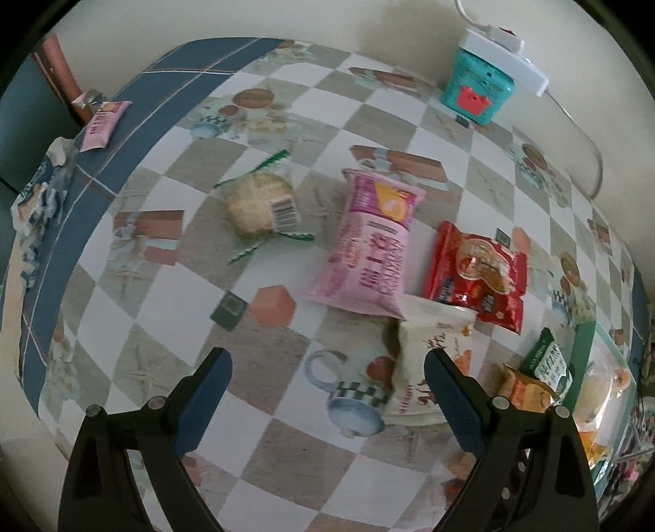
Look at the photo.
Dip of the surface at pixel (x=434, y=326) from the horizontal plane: 8 degrees
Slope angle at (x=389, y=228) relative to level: 6 degrees
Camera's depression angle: 72 degrees
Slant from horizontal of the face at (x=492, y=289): 78 degrees
